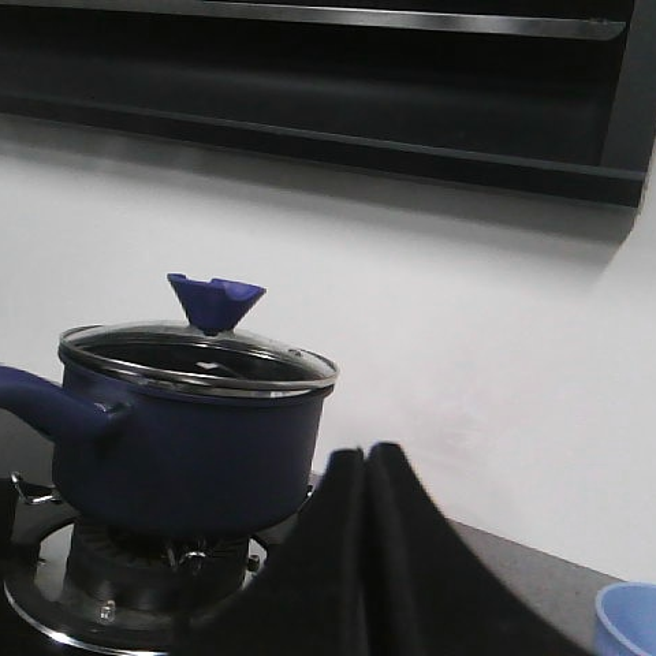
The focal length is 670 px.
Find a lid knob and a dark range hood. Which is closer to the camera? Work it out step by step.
Lid knob: pixel (217, 304), depth ≈ 40.9 cm
Dark range hood: pixel (514, 94), depth ≈ 57.4 cm
Compare the depths: 40.9 < 57.4
Answer: lid knob
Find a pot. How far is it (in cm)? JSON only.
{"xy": [181, 427], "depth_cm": 35.7}
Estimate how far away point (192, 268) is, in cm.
75.2
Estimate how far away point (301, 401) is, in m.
0.39
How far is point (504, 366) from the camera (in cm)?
61.2
